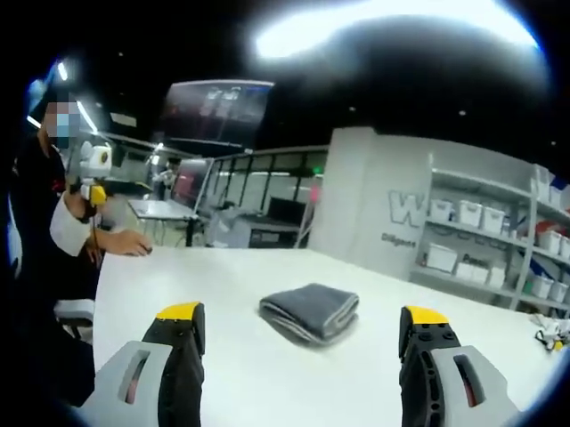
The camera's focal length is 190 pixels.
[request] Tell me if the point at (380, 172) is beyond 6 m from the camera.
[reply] No.
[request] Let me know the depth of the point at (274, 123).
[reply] 3.57 m.
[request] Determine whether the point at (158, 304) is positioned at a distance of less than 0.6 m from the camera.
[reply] Yes.
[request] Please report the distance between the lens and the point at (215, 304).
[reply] 0.36 m.
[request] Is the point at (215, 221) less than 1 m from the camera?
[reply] No.
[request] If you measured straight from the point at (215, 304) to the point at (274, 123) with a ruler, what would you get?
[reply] 3.93 m.
